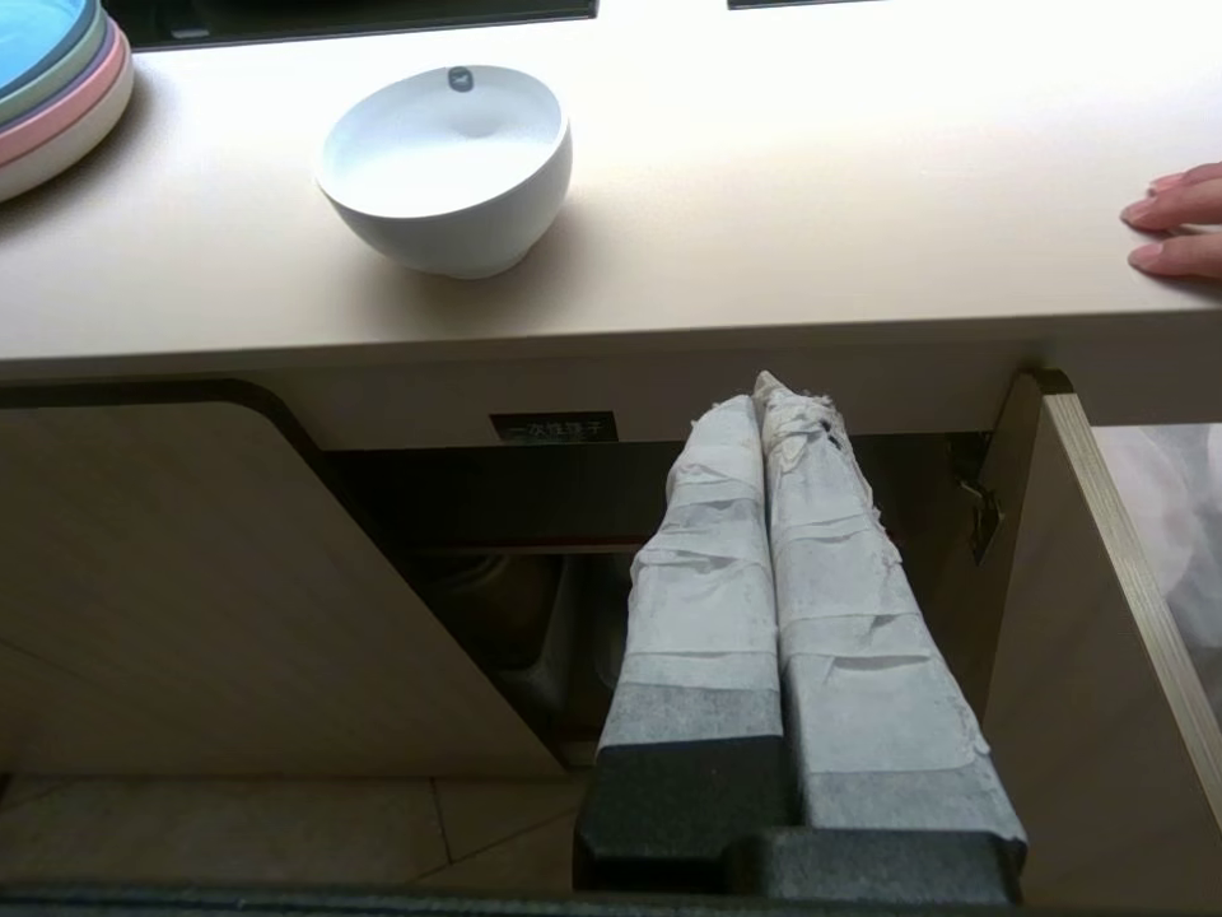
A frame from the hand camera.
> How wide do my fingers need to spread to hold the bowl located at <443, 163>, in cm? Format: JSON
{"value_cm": 11.1}
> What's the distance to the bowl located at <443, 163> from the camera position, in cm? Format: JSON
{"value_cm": 41.2}
